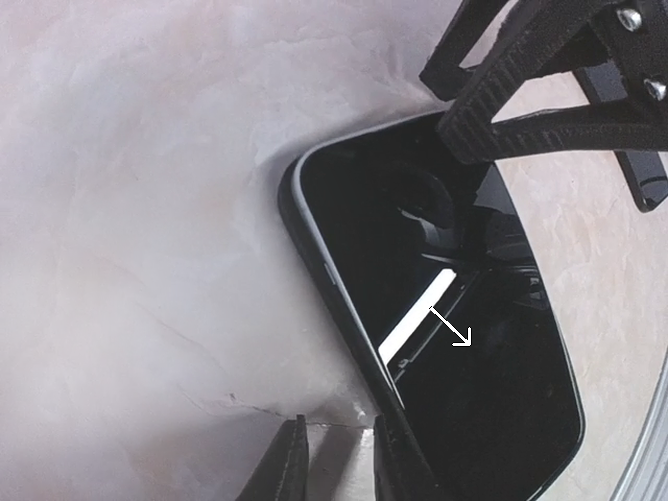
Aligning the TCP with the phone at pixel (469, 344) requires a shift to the right.
